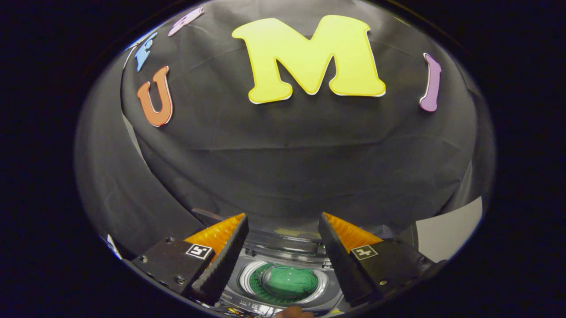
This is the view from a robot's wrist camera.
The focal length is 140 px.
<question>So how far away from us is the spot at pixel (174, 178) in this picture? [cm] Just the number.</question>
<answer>68.0</answer>
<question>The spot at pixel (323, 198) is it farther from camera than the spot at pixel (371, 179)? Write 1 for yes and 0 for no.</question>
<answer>1</answer>
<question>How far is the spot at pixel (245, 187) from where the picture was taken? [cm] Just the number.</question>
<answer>59.6</answer>
